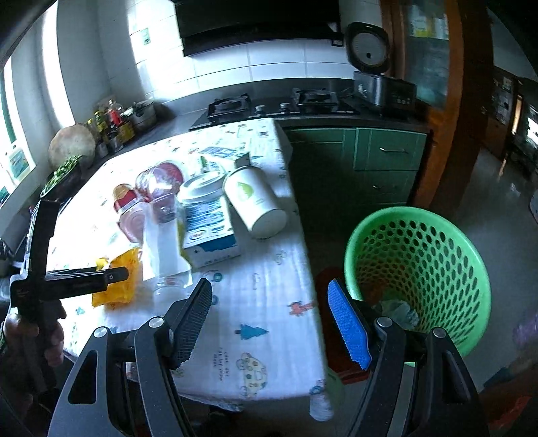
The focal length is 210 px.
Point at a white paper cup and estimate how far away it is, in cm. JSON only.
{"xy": [247, 188], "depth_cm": 26.1}
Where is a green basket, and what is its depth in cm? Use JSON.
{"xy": [412, 252], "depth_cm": 34.6}
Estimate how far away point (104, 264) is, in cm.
23.0
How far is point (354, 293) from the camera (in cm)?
22.1
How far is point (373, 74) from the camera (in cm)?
67.5
